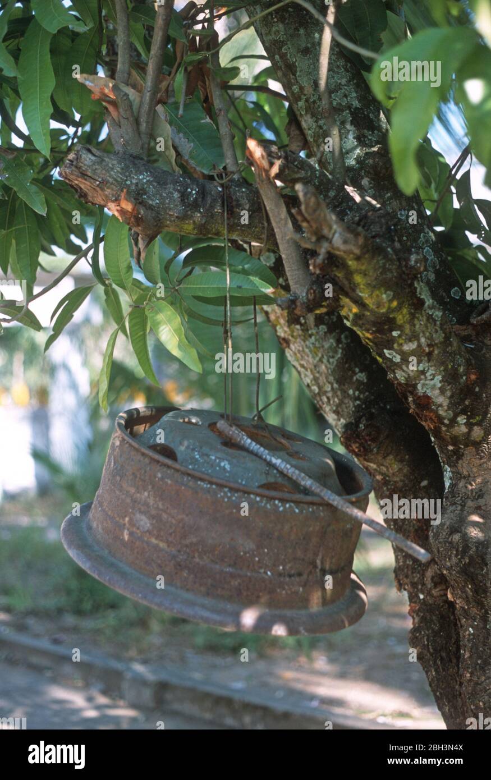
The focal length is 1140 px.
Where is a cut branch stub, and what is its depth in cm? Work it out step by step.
Position in the image: (163, 197)
Edge pixels: (62, 169), (271, 232)
Size in the image = √((271 - 62)² + (232 - 169)²) = 218 px
Real size ≈ 42.0 cm
Distance from the camera = focal length · real size / size in the image = 1140 · 42.0 / 218 = 219.6 cm
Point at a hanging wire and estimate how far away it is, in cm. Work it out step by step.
Position in the image: (228, 296)
Edge pixels: (225, 177), (230, 420)
Size in the image = √((230 - 225)² + (420 - 177)²) = 243 px
Real size ≈ 45.4 cm
Distance from the camera = focal length · real size / size in the image = 1140 · 45.4 / 243 = 213.0 cm
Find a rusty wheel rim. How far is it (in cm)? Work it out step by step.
Position in the image: (206, 604)
Edge pixels: (65, 548), (349, 625)
Size in the image = √((349 - 65)² + (625 - 548)²) = 294 px
Real size ≈ 50.0 cm
Distance from the camera = focal length · real size / size in the image = 1140 · 50.0 / 294 = 193.9 cm
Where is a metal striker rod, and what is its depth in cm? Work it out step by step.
Position in the image: (320, 490)
Edge pixels: (217, 423), (428, 560)
Size in the image = √((428 - 217)² + (560 - 423)²) = 252 px
Real size ≈ 43.4 cm
Distance from the camera = focal length · real size / size in the image = 1140 · 43.4 / 252 = 196.3 cm
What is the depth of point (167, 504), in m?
1.959
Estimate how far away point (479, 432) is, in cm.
232.6
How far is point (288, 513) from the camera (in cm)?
193.4
